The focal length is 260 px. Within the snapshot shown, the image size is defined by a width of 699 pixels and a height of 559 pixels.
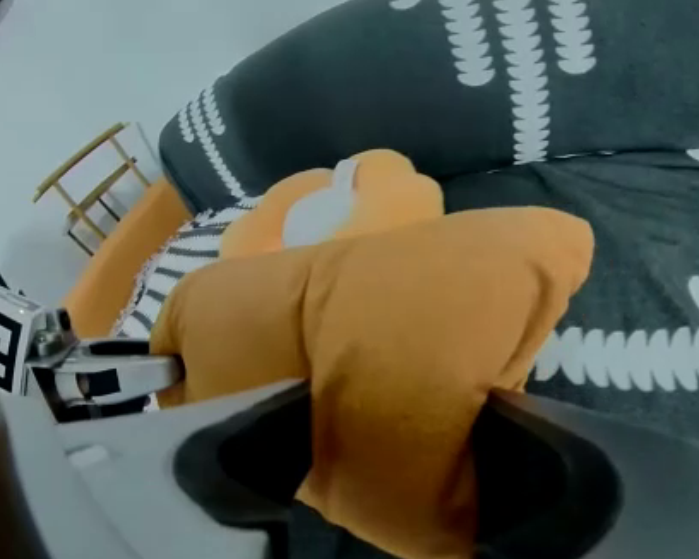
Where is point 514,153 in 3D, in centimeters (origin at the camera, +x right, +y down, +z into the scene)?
(22.0, -17.1, 28.2)

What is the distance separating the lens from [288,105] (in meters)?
0.38

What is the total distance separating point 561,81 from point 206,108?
2.051ft

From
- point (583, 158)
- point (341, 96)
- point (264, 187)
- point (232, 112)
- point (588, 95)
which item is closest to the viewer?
point (588, 95)

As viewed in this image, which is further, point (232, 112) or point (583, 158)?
point (232, 112)

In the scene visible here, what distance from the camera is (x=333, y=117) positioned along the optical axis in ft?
1.19

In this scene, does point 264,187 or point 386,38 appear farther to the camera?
point 264,187

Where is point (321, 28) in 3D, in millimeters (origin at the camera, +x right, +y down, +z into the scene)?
(-54, -344, 273)

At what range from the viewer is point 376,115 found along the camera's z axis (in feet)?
1.09

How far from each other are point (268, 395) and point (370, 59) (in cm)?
38.7

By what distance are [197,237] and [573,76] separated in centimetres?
76.8

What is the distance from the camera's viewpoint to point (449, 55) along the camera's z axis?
9.22 inches

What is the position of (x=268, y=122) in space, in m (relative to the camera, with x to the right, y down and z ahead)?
(-0.155, -0.278, 0.421)

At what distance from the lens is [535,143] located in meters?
0.26

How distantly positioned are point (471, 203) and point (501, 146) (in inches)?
3.87

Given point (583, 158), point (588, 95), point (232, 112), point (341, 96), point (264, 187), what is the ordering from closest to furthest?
1. point (588, 95)
2. point (583, 158)
3. point (341, 96)
4. point (232, 112)
5. point (264, 187)

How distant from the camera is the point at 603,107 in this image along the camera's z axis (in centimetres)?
18.2

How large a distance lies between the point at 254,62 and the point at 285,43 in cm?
7.4

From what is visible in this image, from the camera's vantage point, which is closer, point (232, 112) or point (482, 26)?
point (482, 26)

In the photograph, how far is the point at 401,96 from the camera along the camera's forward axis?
29.8 centimetres

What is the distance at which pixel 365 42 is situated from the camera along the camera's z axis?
0.867 ft

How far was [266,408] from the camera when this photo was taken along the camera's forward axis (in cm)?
7.0

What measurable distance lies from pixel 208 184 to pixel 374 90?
51.6 centimetres
